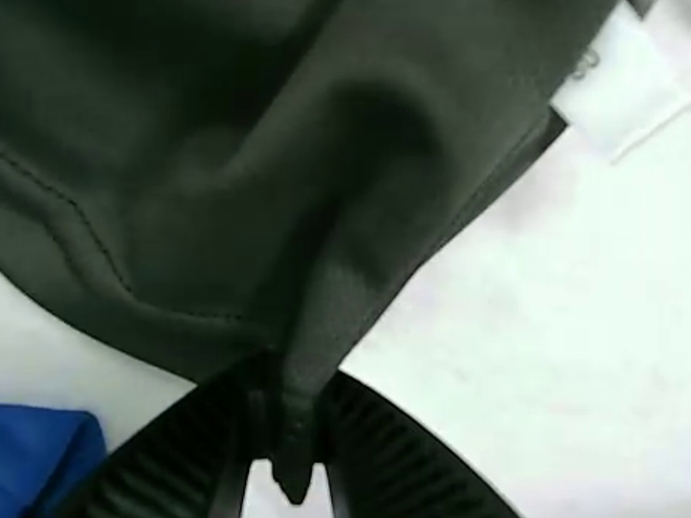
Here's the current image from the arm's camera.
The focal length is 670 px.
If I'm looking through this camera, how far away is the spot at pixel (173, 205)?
12.6cm.
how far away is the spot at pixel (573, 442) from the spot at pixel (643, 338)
2.9cm.
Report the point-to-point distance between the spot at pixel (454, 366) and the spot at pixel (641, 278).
4.2cm.
